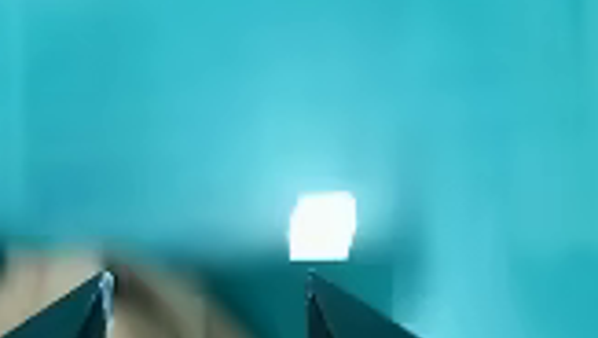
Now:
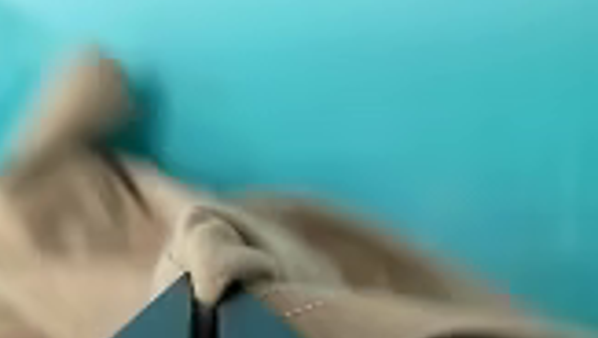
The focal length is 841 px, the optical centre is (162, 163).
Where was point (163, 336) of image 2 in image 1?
on the gripper
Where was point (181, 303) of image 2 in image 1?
on the gripper
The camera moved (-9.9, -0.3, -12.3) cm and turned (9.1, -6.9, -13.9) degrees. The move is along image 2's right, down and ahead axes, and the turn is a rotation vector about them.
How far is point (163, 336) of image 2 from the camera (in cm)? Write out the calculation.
Match in image 1: it moves with the camera, so can't triangulate
Depth by eye ≈ 13.4 cm
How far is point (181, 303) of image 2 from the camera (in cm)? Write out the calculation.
Match in image 1: it moves with the camera, so can't triangulate
Depth by eye ≈ 14.8 cm
